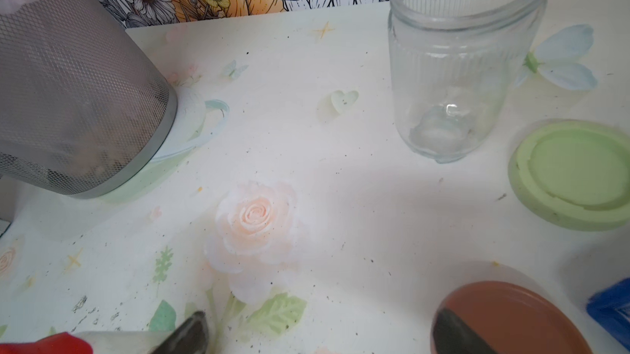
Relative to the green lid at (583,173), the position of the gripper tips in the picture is lower.
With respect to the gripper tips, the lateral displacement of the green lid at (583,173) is 20 centimeters to the right.
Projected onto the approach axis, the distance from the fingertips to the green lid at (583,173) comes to 11 centimeters.
